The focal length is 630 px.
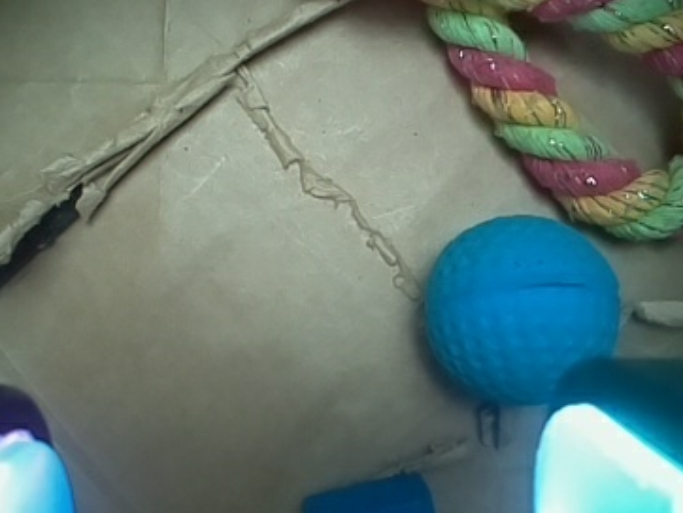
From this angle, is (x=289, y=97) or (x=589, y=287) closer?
(x=589, y=287)

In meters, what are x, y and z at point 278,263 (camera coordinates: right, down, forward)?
(-0.016, 0.002, 0.157)

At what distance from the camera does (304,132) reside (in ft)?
0.513

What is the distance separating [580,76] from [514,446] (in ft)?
0.308

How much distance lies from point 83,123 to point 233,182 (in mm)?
41

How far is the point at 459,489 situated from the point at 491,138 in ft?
0.288

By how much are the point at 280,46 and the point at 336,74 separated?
0.053 ft

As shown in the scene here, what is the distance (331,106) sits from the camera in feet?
0.515

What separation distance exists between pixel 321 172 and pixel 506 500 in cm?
9.4

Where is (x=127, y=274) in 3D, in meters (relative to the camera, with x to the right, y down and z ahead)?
(-0.054, 0.005, 0.154)

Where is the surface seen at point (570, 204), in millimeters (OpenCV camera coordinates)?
(55, -12, 154)

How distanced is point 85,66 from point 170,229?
4.8cm

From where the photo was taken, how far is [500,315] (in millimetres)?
123

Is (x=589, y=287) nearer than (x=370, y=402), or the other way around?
(x=589, y=287)

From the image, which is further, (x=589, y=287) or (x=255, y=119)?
(x=255, y=119)

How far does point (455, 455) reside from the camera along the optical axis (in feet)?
0.524

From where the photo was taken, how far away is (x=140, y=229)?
0.154 metres

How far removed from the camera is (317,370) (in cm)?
15.8

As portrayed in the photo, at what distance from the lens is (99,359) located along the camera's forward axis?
0.154m

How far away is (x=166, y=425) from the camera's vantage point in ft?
0.512

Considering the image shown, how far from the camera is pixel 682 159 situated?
149 millimetres
